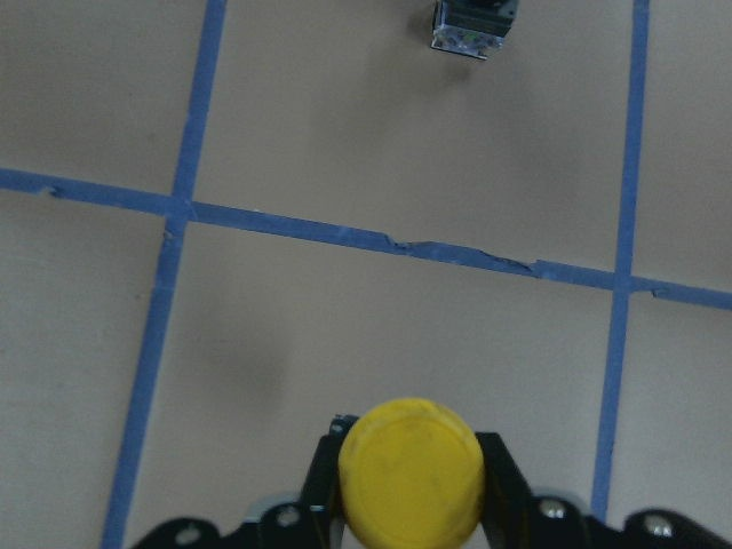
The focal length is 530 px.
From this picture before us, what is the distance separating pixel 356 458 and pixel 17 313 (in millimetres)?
194

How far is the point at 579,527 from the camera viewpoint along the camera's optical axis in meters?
0.11

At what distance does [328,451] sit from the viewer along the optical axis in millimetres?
145

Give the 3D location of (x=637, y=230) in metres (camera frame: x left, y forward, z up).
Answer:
(-0.150, 0.297, 0.025)

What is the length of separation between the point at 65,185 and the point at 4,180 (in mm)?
28

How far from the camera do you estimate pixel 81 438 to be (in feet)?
0.80

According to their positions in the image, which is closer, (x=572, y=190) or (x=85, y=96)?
(x=85, y=96)

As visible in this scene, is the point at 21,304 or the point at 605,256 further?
the point at 605,256

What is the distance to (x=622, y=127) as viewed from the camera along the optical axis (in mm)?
300

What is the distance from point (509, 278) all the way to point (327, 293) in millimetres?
97

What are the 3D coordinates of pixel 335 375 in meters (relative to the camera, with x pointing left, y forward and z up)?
(0.016, 0.265, -0.050)

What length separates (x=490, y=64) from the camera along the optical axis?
291 millimetres

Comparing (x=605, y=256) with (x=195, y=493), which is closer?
(x=195, y=493)

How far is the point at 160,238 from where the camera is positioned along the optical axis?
258mm

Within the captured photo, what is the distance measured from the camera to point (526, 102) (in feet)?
0.96

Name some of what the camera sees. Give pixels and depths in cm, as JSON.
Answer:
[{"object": "yellow button", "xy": [410, 482], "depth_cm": 13.6}]

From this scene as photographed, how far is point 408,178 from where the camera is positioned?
10.98 inches

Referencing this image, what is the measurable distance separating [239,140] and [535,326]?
0.18 m
